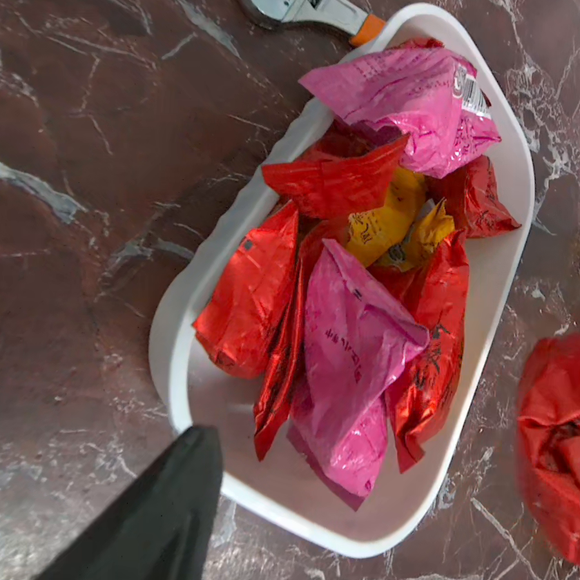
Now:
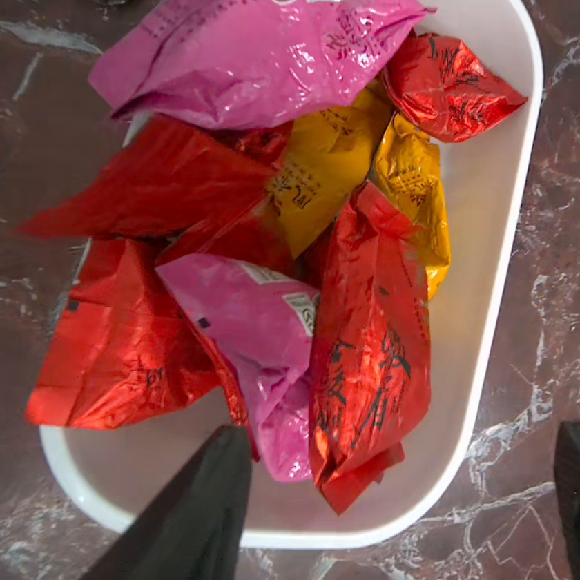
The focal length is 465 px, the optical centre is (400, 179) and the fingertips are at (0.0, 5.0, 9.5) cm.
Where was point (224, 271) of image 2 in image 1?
[357, 263]
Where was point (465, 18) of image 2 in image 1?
[497, 155]
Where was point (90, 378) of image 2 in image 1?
[239, 311]
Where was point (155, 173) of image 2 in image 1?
[365, 169]
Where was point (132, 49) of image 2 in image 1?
[346, 75]
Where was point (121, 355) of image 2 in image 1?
[262, 302]
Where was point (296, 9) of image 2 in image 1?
[457, 104]
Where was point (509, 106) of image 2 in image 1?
[510, 225]
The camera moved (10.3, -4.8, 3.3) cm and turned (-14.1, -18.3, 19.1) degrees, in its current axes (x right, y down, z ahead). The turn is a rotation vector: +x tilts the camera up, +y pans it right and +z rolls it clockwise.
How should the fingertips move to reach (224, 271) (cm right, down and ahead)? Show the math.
Same point in image 1: (357, 263)
Lens distortion: small
With the camera's turn undone = (357, 263) rotated by (14.1, 18.3, -19.1) degrees = (516, 134)
Disparity in x = 516 − 224 = 292 px
Pixels from centre = 516 − 400 = 116 px
Depth = (focal length × move right − pixels from centre × move ahead) ÷ disparity = (465 × 10.3 − 116 × 3.3) ÷ 292 = (4789.5 − 382.8) ÷ 292 = 4406.7 ÷ 292 = 15.1 cm
Right of the camera ≈ -5.7 cm
Down from the camera ≈ 2.8 cm
Offset = (right, down, depth) − fingertips = (-5.7, 2.8, 15.1) − (0.0, 5.0, 9.5) = (-5.7, -2.2, 5.6) cm
Between the fingers? no
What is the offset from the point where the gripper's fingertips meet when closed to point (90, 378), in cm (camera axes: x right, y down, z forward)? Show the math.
Same point in image 1: (239, 311)
Lens distortion: small
With the camera's turn undone = (239, 311) rotated by (14.1, 18.3, -19.1) degrees = (424, 209)
Disparity in x = 424 − 90 = 334 px
Pixels from centre = 424 − 400 = 24 px
Depth = (focal length × move right − pixels from centre × move ahead) ÷ disparity = (465 × 10.3 − 24 × 3.3) ÷ 334 = (4789.5 − 79.2) ÷ 334 = 4710.3 ÷ 334 = 14.1 cm
Right of the camera ≈ -9.4 cm
Down from the camera ≈ 5.6 cm
Offset = (right, down, depth) − fingertips = (-9.4, 5.6, 14.1) − (0.0, 5.0, 9.5) = (-9.4, 0.6, 4.6) cm
Between the fingers? no
